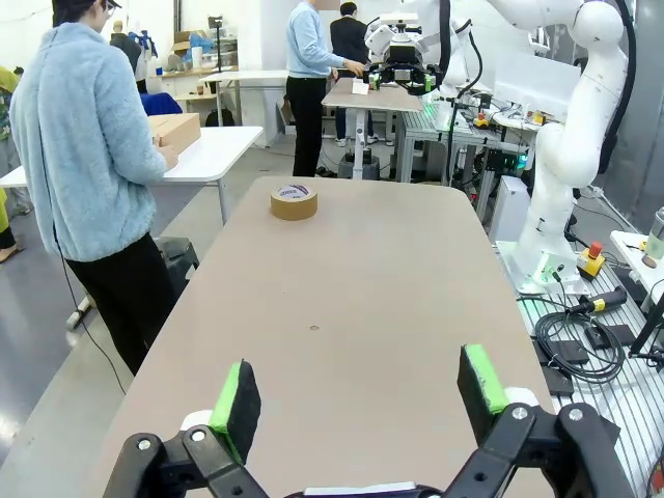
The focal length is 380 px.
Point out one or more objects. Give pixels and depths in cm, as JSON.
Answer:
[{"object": "tape roll", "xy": [294, 200], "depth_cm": 83.1}, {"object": "cardboard box", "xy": [173, 130], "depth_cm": 121.5}, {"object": "bare tan table", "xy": [352, 291], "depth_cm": 64.2}]

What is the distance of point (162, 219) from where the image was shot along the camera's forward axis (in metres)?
2.648

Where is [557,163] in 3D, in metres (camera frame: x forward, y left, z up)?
(0.721, -0.510, 0.204)

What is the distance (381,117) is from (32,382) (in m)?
4.364

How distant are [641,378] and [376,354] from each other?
668 millimetres

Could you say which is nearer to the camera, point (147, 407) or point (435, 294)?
point (147, 407)

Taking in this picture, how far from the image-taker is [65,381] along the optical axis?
1373 millimetres

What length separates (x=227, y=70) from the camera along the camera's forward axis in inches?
156.44

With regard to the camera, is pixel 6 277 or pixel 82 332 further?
pixel 6 277

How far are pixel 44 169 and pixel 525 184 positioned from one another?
246.8cm

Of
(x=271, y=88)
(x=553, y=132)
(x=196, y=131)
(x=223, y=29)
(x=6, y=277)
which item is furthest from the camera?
(x=223, y=29)

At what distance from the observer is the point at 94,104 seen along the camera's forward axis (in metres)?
0.594

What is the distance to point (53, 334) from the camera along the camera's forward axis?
5.228ft

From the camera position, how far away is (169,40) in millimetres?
4465

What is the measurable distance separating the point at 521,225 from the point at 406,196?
1.621 m

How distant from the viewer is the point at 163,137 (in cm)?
115.3

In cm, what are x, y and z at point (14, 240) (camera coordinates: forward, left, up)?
(218.3, 247.8, 10.9)

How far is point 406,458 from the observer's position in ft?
1.286
